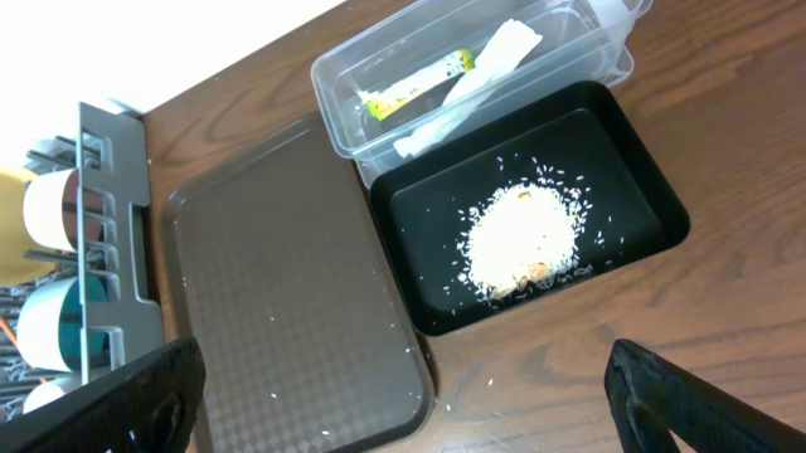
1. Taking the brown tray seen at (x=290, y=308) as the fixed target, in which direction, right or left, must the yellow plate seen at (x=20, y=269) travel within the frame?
right
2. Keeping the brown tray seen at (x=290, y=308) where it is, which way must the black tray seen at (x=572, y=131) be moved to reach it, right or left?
left
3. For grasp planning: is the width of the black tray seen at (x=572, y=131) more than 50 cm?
no
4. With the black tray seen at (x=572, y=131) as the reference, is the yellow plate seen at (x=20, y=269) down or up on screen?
down
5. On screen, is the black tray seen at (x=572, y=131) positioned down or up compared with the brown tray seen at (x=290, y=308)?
up
